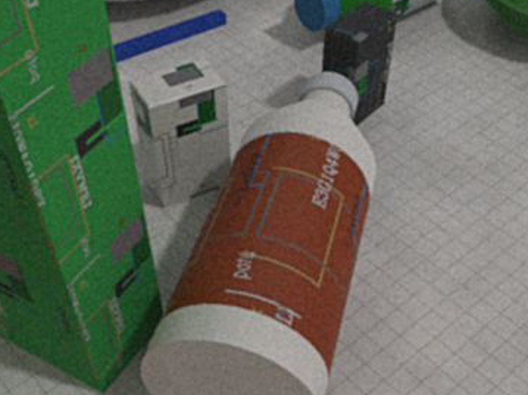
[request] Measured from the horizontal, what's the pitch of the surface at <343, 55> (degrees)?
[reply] approx. 90°
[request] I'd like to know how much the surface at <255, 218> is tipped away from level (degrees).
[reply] approx. 10°
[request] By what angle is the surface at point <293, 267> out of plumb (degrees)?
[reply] approx. 65°
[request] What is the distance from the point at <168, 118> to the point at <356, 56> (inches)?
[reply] approx. 4.3 inches
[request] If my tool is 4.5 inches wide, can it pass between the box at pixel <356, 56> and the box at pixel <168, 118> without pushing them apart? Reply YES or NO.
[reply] NO
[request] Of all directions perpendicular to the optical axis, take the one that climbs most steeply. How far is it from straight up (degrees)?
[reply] approx. 43°
